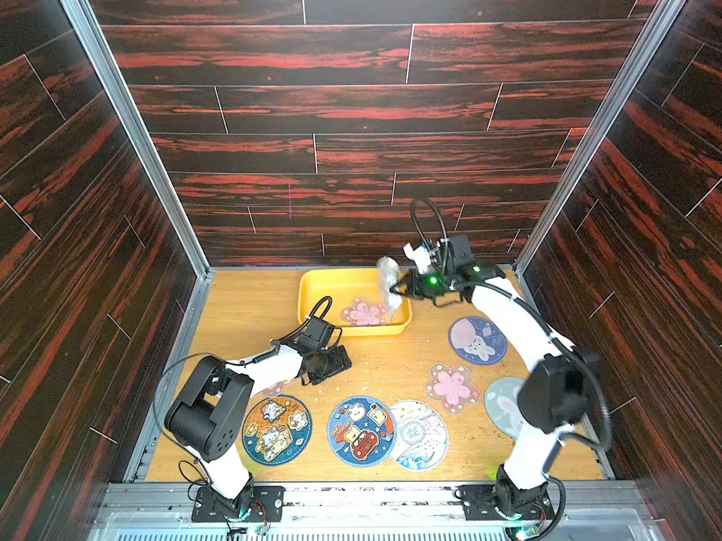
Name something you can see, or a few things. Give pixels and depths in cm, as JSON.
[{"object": "purple bunny round coaster", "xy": [470, 343], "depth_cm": 100.7}, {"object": "pink flower coaster", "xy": [453, 387], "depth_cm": 92.8}, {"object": "blue cartoon round coaster", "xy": [361, 431], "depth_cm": 85.2}, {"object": "white wave round coaster", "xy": [422, 432], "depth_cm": 85.2}]
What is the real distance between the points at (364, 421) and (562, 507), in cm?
45.4
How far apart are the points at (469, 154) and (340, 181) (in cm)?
36.2
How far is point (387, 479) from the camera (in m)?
0.786
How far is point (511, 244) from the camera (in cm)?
117.9
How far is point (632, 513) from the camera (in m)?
0.740
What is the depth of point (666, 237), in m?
0.684
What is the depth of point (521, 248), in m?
1.185
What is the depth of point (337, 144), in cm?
88.0
